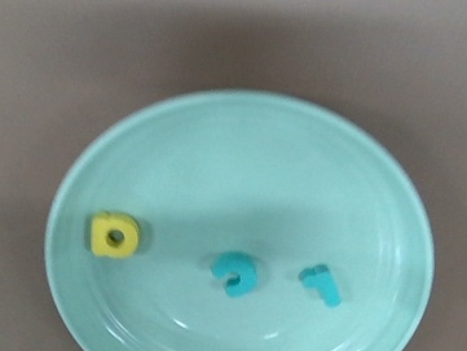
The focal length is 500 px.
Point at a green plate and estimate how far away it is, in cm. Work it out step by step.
Position in the image: (268, 176)
Endpoints: (45, 255), (432, 255)
Span in the image = 432 - 45 = 387 px
Physical span ≈ 19.4 cm
Distance from the camera = focal length * physical span / span in the image = 500 * 19.4 / 387 = 25.1 cm
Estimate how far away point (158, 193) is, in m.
0.27
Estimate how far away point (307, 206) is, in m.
0.26
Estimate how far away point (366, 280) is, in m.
0.27
